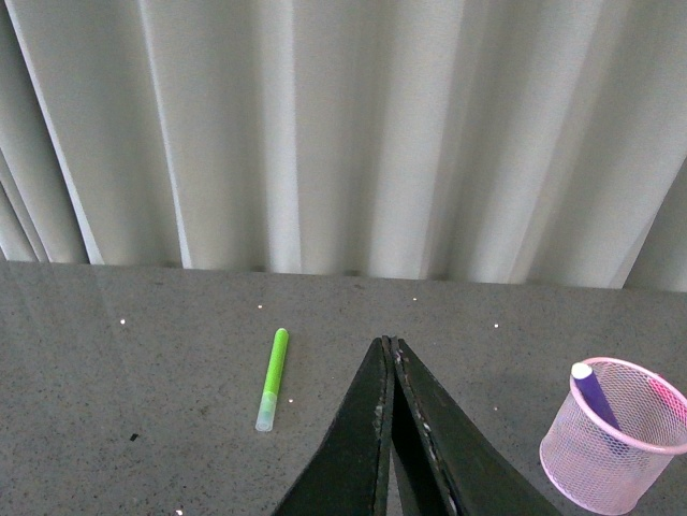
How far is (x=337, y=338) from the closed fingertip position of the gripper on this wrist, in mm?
427

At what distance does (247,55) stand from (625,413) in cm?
53.4

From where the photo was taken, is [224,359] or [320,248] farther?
[320,248]

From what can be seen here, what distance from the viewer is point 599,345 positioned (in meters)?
0.538

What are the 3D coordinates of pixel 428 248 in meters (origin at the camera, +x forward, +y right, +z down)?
(0.615, 0.123, -0.022)

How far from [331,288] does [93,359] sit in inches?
11.93

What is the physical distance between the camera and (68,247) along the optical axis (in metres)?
0.615

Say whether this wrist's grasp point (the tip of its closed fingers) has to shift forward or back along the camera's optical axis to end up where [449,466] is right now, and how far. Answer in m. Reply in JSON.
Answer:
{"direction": "back", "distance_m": 0.040}

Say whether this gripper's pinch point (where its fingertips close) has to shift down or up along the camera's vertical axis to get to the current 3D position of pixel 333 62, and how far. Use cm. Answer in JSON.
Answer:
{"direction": "up", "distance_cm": 24.7}

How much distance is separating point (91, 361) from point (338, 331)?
280mm

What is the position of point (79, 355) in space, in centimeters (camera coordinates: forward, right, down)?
(47.5, -29.4, 10.2)

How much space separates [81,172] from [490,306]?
0.566 m

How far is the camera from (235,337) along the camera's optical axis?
1.688ft

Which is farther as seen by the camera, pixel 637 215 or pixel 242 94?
pixel 637 215

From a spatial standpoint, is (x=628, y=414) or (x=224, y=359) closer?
(x=628, y=414)

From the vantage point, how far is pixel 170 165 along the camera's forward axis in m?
0.533

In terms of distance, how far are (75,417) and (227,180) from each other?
328mm

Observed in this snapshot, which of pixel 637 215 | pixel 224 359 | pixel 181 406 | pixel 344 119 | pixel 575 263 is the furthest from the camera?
pixel 575 263

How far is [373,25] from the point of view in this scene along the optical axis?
1.554 feet

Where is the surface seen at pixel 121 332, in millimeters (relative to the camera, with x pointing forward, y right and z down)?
(510, -265, 82)

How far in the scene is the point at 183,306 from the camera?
55.7cm

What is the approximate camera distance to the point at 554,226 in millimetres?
637

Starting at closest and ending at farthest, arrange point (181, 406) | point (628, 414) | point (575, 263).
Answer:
1. point (628, 414)
2. point (181, 406)
3. point (575, 263)

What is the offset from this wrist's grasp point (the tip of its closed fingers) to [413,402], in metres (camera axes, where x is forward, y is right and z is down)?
(-0.027, 0.003, 0.003)

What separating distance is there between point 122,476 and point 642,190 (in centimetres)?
67.9

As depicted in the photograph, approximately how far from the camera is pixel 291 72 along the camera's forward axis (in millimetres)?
472

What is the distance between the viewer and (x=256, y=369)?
470mm
